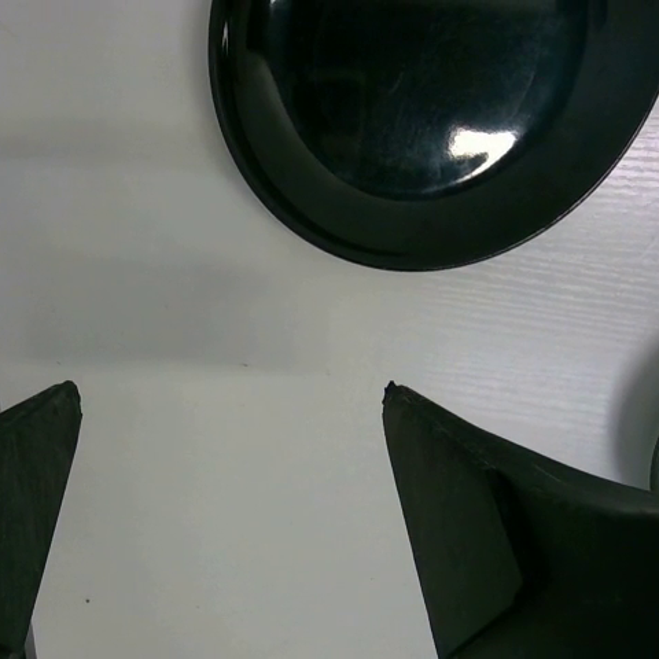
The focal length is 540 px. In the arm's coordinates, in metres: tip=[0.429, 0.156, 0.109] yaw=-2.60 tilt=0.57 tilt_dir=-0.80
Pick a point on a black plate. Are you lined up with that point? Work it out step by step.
Black plate: pixel (418, 133)
Spot straight below the gripper: (267, 304)
Offset right in the picture: about 0.058 m
Offset up in the picture: about 0.070 m
Picture right, in the arm's axes = (cos(yaw), sin(yaw)) = (cos(-2.60), sin(-2.60)) = (-0.857, -0.516)
Picture up, in the arm's axes = (-sin(yaw), cos(yaw)) = (0.516, -0.857)
Move = offset right * picture right + offset up * picture up = 0.058 * (-0.857, -0.516) + 0.070 * (0.516, -0.857) = (-0.014, -0.090) m
Goal = tip + move = (0.429, 0.156) + (-0.014, -0.090) = (0.415, 0.066) m
Distance to move = sqrt((-0.014)^2 + (-0.090)^2) = 0.091 m
Lined up (within 0.02 m)? 0.091 >= 0.02, so no
